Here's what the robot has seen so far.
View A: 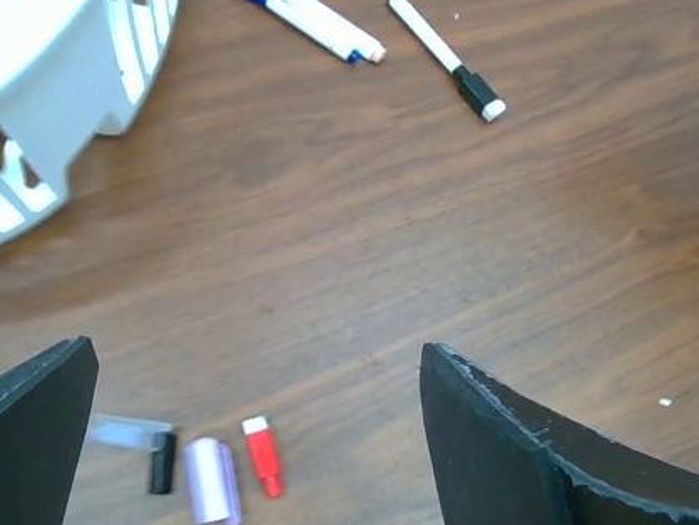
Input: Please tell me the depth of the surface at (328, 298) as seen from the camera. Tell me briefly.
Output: Maybe 373 mm.
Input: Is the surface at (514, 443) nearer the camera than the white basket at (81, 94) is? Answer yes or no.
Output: yes
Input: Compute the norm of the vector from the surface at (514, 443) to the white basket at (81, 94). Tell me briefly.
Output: Estimated: 280 mm.
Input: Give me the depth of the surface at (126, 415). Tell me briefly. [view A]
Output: Looks like 342 mm.
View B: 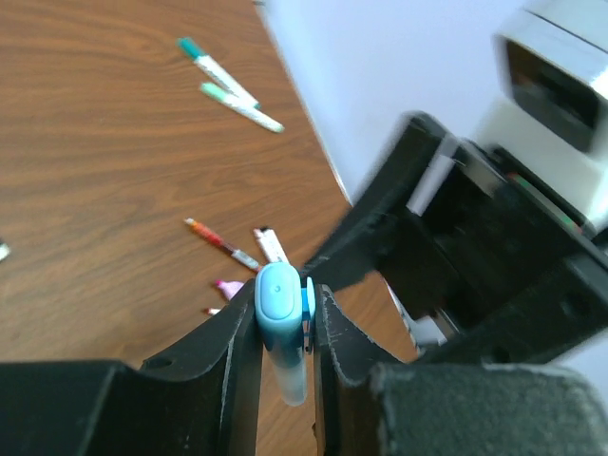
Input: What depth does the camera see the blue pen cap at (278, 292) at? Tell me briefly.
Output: Maybe 111 mm.
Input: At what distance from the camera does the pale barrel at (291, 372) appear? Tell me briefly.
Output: 140 mm, roughly.
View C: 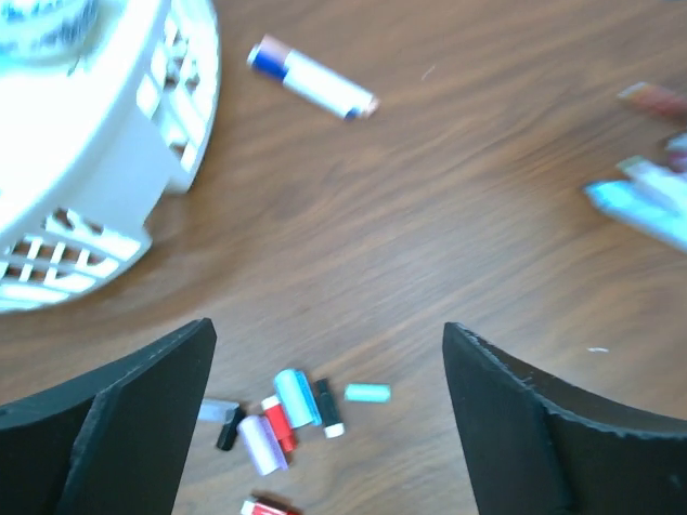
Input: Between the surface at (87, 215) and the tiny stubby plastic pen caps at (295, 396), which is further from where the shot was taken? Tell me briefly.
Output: The farther one is the tiny stubby plastic pen caps at (295, 396).
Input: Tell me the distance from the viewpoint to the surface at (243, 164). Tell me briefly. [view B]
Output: About 467 mm.
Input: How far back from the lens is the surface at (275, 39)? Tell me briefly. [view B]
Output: Somewhere near 617 mm.
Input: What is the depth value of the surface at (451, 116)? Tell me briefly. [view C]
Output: 365 mm, roughly.
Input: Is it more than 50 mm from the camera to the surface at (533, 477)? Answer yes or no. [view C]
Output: yes
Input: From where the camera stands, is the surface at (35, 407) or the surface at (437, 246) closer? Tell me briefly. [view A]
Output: Should be the surface at (35, 407).
